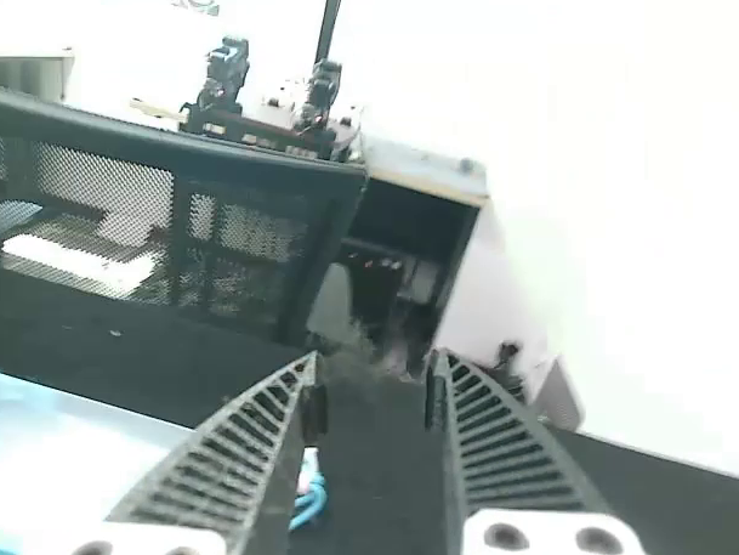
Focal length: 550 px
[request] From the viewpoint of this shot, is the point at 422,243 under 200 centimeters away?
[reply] Yes
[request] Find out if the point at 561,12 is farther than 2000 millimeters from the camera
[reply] No
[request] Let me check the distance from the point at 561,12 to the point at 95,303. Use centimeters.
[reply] Just about 123.7 centimeters.
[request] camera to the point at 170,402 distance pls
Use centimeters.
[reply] Estimated at 44.3 centimeters.
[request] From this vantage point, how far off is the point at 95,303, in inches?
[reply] 21.2 inches, roughly.
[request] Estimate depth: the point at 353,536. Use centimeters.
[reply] The depth is 37.1 centimeters.
